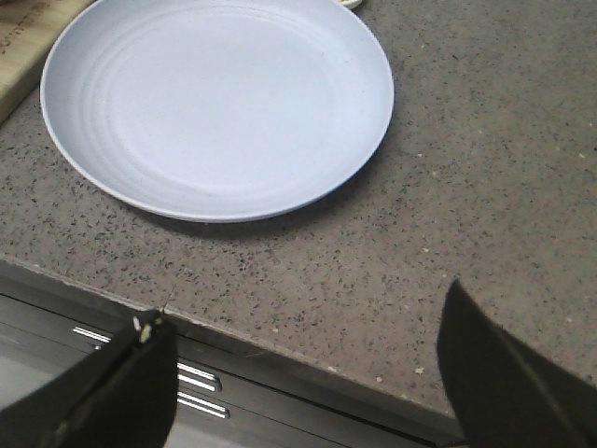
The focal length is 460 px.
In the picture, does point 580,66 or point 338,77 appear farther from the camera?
point 580,66

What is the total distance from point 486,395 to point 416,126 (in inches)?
10.64

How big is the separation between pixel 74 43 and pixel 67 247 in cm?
14.4

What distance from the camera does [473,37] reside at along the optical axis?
0.392 meters

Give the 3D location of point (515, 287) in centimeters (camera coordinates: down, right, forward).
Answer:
(4.4, 13.1, 27.6)

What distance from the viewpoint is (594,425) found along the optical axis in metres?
0.064

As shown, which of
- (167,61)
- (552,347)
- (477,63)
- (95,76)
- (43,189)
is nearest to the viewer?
(552,347)

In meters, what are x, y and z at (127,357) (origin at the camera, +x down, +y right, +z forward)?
(0.028, -0.033, 0.089)

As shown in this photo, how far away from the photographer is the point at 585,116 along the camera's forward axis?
35.5 centimetres

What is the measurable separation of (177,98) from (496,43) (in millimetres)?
268

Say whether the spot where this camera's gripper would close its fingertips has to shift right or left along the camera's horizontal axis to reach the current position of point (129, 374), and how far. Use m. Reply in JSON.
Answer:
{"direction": "left", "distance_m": 0.035}

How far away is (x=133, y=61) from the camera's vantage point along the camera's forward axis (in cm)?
33.9

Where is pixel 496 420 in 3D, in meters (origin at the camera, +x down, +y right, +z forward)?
(0.038, 0.037, 0.086)

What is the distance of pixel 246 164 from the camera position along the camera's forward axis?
30.1 cm

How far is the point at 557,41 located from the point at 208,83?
300mm

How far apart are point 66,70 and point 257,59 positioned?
0.433ft

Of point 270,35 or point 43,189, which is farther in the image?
point 270,35

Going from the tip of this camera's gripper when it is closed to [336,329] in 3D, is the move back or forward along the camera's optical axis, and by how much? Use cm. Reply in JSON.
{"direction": "forward", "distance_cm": 13.7}

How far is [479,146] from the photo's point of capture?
0.331 meters

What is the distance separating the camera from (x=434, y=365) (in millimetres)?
248

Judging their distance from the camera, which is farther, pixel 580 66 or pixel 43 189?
pixel 580 66

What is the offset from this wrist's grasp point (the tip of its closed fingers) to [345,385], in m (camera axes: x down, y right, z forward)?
(0.061, 0.024, 0.133)

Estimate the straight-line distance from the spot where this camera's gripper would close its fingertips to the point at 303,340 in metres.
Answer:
0.138

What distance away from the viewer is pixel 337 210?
0.294 meters

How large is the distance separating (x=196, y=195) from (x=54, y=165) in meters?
0.096

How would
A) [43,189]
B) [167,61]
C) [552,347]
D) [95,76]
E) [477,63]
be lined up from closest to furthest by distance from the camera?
1. [552,347]
2. [43,189]
3. [95,76]
4. [167,61]
5. [477,63]

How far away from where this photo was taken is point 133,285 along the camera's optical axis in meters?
0.258
